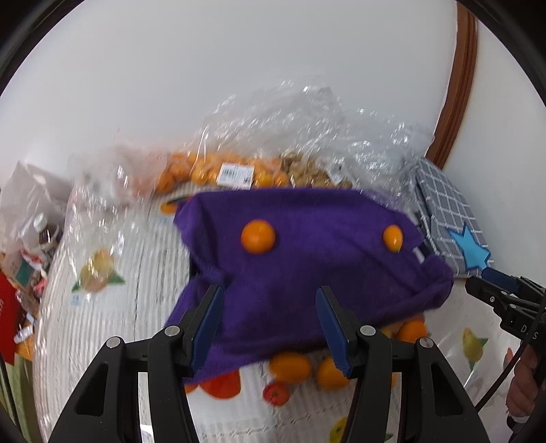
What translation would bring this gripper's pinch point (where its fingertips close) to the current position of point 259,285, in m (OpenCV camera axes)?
(-0.010, 0.018, 0.089)

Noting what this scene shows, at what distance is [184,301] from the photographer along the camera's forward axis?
163 millimetres

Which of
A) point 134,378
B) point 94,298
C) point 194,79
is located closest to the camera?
point 134,378

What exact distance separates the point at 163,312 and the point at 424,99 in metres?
0.75

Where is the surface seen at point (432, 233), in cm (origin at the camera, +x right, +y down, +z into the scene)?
(29.8, -0.5, 29.8)

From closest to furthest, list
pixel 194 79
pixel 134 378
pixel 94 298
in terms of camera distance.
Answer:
pixel 134 378
pixel 94 298
pixel 194 79

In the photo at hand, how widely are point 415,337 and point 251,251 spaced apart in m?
0.21

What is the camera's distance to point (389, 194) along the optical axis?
1.054 feet

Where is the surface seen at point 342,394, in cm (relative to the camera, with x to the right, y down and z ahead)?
(6.9, 14.9, 14.7)

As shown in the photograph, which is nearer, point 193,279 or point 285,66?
point 193,279

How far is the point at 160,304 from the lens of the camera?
19.1cm

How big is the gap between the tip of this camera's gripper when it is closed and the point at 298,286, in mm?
101

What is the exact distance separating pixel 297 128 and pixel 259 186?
0.14m

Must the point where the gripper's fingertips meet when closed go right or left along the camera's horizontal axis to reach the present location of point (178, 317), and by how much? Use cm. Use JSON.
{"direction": "left", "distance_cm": 7.4}

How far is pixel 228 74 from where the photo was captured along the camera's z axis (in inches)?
11.64

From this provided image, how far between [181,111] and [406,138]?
0.39m

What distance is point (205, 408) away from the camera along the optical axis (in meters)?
0.13

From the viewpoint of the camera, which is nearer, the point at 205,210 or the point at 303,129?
the point at 205,210

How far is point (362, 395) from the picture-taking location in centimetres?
4.4

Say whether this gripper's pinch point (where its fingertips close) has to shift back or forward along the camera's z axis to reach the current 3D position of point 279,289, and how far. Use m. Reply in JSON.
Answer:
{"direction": "forward", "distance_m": 0.088}

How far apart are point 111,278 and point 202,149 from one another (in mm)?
249

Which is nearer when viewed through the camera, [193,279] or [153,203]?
[193,279]

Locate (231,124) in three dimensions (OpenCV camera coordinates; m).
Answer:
(-0.065, -0.195, 0.325)

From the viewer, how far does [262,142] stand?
34.8 centimetres

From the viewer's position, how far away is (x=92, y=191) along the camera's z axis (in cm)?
21.1

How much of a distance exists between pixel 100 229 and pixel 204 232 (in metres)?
0.15

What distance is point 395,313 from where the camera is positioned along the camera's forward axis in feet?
0.58
